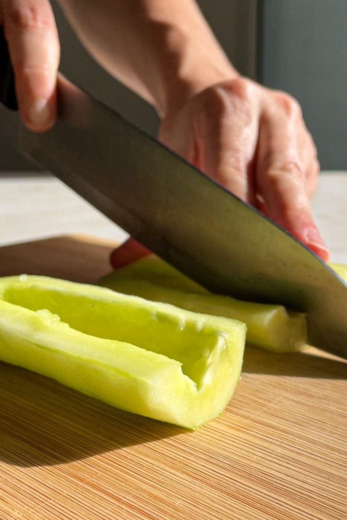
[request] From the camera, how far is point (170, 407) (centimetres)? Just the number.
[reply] 39.2
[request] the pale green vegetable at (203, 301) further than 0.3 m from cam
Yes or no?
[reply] Yes.
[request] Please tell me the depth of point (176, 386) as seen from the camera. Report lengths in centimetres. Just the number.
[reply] 39.3
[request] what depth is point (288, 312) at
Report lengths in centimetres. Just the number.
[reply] 47.9
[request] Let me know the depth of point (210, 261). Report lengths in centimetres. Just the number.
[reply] 50.0
